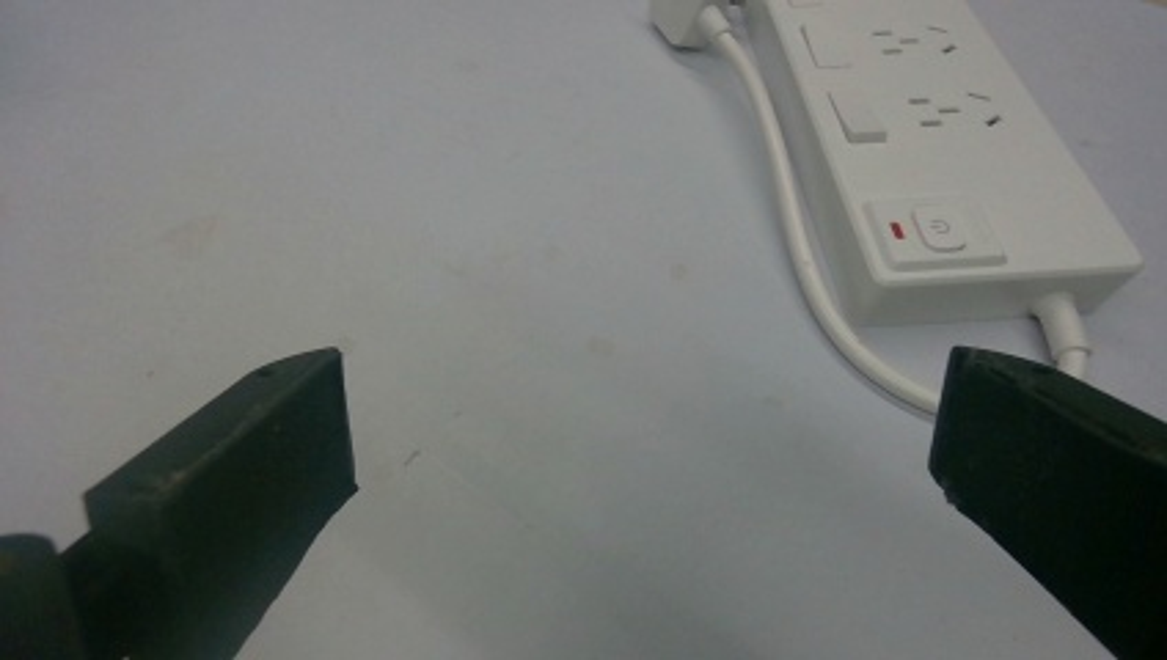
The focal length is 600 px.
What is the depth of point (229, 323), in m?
0.21
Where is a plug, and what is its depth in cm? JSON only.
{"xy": [686, 34], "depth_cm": 27.4}
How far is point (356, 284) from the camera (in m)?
0.22
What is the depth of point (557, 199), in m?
0.24
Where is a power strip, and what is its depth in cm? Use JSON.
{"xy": [967, 226], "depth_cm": 19.2}
